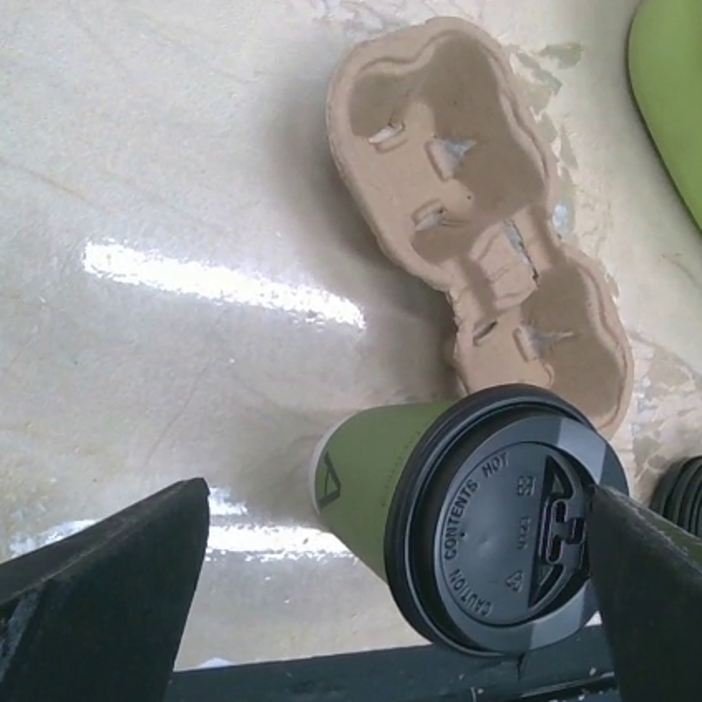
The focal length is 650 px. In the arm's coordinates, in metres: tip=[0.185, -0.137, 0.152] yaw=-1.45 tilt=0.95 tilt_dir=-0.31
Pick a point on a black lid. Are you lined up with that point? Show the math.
Black lid: pixel (488, 561)
Going straight down, the gripper lands at: (229, 448)
Offset right in the image ~ 0.050 m
Offset up in the image ~ -0.027 m
Image right, in the arm's axes = (cos(yaw), sin(yaw)) = (cos(-1.45), sin(-1.45)) = (0.121, -0.993)
Image up, in the arm's axes = (-sin(yaw), cos(yaw)) = (0.993, 0.121)
Move = offset right * image right + offset up * image up = 0.050 * (0.121, -0.993) + (-0.027) * (0.993, 0.121) = (-0.021, -0.053) m
New position = tip + move = (0.185, -0.137) + (-0.021, -0.053) = (0.164, -0.190) m
Length of the move = sqrt((-0.021)**2 + (-0.053)**2) = 0.057 m
Lined up (within 0.02 m)? 0.057 >= 0.02, so no
